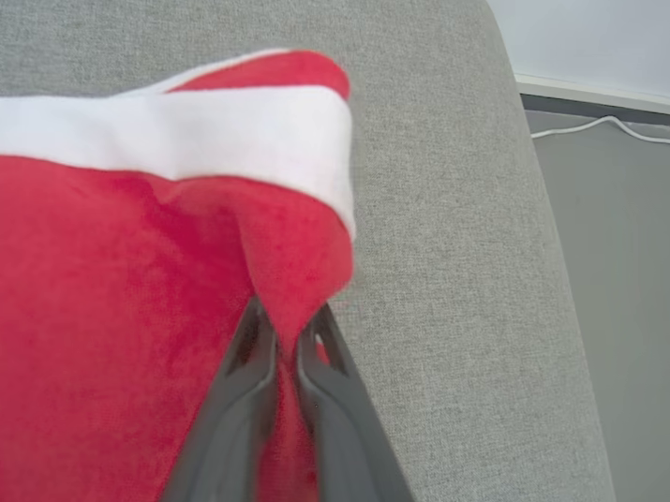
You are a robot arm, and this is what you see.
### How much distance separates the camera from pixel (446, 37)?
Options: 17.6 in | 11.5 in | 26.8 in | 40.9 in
11.5 in

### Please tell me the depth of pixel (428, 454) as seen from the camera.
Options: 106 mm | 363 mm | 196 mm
196 mm

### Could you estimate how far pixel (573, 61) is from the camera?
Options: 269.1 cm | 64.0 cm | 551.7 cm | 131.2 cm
64.0 cm

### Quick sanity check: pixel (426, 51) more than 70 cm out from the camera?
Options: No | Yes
No

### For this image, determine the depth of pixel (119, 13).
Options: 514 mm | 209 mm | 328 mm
209 mm

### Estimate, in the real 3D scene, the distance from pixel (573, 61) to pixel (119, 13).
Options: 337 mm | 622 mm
622 mm

